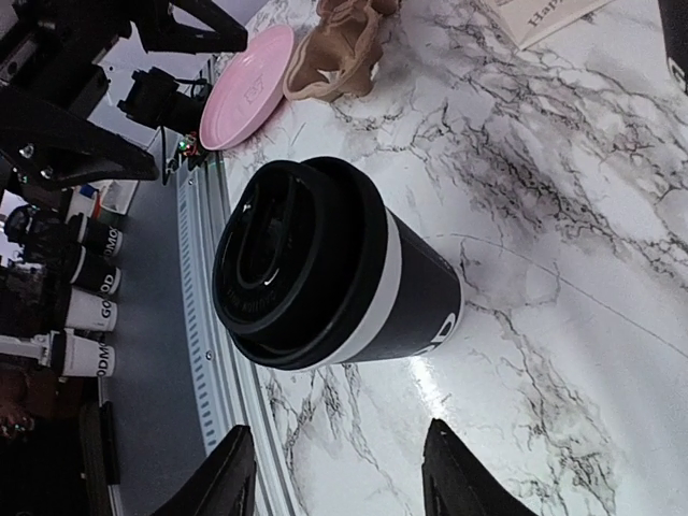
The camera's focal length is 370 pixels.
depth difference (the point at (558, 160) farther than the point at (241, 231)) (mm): 35
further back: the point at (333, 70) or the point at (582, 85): point at (333, 70)
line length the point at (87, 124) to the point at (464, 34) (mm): 282
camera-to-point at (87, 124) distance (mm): 114
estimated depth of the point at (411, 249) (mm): 145
